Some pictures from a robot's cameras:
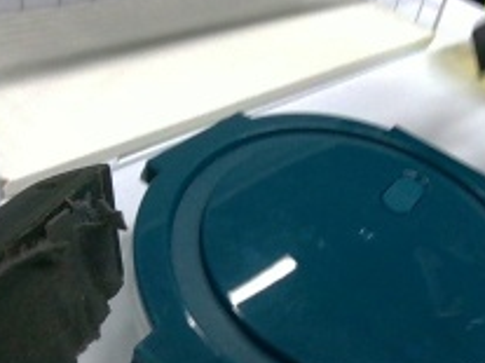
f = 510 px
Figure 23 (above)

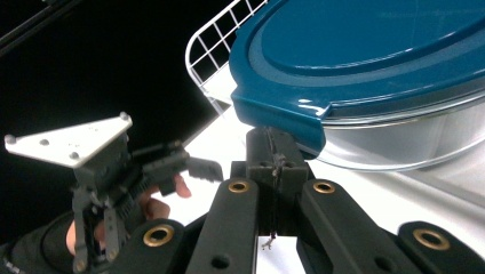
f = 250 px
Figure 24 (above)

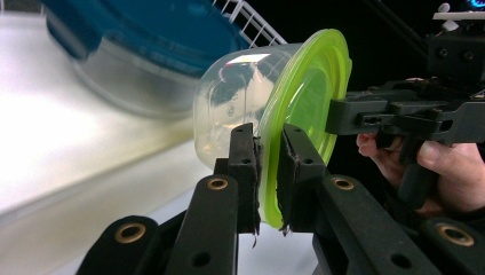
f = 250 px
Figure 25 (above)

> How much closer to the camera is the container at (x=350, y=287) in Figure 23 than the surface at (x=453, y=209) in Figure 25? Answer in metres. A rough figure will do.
0.06
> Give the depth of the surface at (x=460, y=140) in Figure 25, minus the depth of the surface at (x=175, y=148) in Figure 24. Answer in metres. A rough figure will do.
-0.10
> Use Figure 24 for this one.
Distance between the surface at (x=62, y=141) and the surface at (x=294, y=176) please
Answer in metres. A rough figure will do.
0.21
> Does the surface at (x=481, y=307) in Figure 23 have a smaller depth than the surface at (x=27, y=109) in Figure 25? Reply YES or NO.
YES
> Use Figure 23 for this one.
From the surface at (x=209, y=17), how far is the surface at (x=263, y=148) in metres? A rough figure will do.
0.24
